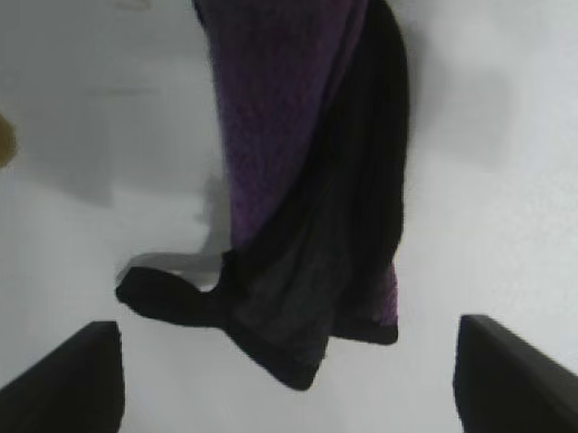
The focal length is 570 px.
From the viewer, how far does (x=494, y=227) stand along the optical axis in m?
0.171

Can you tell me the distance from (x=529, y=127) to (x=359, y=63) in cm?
5.4

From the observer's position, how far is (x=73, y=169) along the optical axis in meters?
0.182

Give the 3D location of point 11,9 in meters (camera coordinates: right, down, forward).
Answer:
(-0.078, -0.058, 0.161)

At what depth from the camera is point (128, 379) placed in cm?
22.1

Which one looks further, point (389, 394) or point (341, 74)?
point (389, 394)

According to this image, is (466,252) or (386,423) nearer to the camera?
(466,252)

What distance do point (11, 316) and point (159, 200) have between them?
0.082 m

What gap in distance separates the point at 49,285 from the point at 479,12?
0.164 m

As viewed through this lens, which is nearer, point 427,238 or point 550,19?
point 550,19

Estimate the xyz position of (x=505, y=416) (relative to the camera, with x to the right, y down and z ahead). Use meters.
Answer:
(0.037, 0.034, 0.100)

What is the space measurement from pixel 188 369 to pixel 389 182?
0.113 meters

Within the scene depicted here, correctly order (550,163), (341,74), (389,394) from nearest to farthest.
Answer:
(341,74), (550,163), (389,394)

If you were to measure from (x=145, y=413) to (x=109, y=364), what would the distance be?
12.9cm

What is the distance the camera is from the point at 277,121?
5.04 inches

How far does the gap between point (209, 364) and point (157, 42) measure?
4.55 inches

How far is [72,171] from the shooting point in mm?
182

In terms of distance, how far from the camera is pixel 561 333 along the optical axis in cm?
18.4

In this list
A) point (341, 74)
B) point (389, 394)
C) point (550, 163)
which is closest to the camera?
point (341, 74)

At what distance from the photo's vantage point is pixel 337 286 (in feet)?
0.534

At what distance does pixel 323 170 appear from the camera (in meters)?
0.141

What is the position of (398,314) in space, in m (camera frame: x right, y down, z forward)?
(0.036, 0.032, 0.190)

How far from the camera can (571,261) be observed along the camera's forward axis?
0.567 ft
